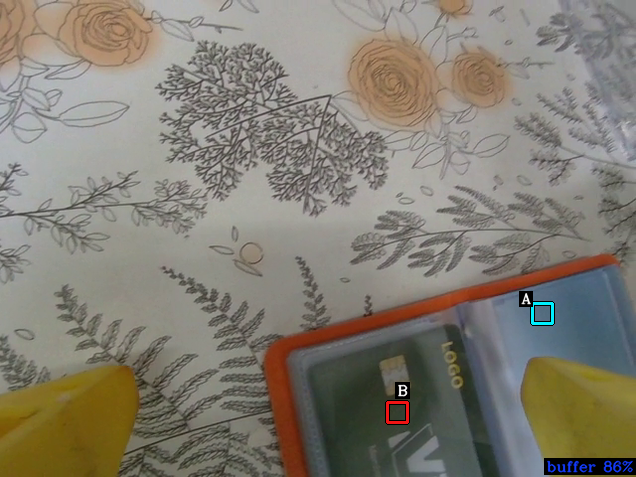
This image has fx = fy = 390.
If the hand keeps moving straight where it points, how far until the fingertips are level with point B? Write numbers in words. Two centimetres
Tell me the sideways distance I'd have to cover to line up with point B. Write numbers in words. Right: two centimetres
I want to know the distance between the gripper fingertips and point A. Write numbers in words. Nine centimetres
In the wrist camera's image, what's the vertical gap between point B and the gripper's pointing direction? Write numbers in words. Down: three centimetres
